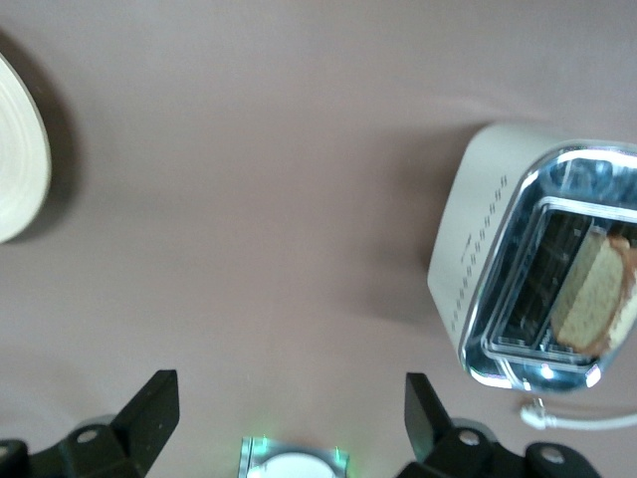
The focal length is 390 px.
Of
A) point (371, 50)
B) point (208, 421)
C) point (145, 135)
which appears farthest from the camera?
point (208, 421)

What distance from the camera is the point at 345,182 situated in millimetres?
498

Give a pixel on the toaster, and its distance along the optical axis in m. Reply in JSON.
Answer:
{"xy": [518, 270], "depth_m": 0.345}

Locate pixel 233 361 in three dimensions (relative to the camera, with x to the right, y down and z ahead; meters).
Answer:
(-0.141, 0.195, 0.619)

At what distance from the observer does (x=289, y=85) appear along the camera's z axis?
0.455m

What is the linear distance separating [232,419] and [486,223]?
54.6 cm

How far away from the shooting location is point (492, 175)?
0.374 meters

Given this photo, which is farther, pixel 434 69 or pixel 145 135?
pixel 145 135

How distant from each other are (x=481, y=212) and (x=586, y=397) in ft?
1.522

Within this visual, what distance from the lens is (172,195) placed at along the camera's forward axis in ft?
1.684

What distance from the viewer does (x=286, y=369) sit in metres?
0.621

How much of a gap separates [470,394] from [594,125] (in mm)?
435

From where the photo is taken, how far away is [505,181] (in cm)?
34.3

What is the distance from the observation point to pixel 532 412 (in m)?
0.620

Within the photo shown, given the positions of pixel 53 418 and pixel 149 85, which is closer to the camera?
pixel 149 85

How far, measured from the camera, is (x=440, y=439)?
0.109m

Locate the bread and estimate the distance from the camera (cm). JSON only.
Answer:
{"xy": [589, 293], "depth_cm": 34.1}

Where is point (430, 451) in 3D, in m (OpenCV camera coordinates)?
(0.032, 0.061, 0.110)

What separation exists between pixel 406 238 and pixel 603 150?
259 millimetres
